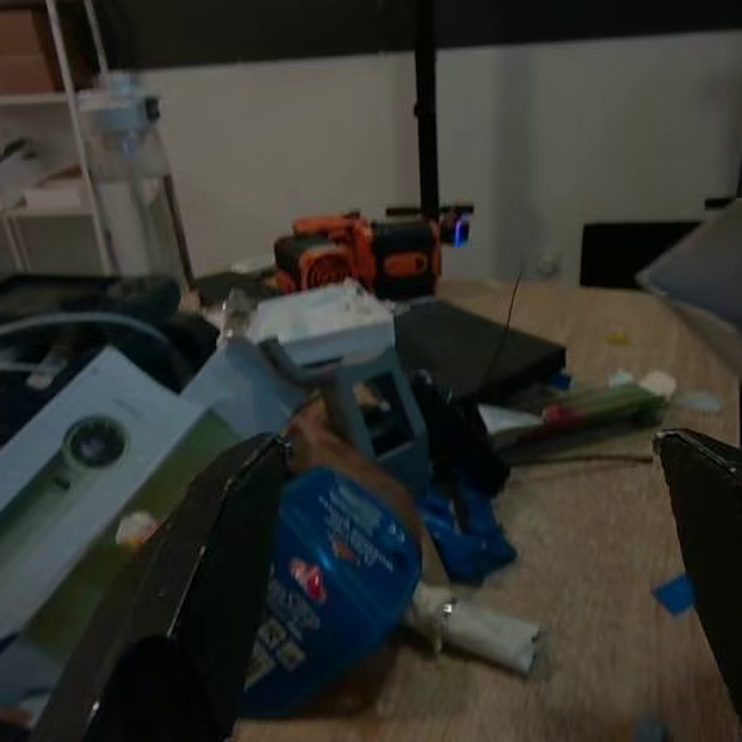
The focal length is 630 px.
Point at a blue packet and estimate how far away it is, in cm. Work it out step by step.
Position in the image: (325, 582)
Endpoints: (320, 688), (360, 484)
Span in pixels = √((360 − 320)² + (688 − 484)²) = 208 px
Actual span ≈ 9.0 cm
Distance = focal length × actual span / span in pixels = 630 × 9.0 / 208 = 27.3 cm
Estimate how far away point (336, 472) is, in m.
0.310
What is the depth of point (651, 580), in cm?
33.9
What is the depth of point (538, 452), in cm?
45.5
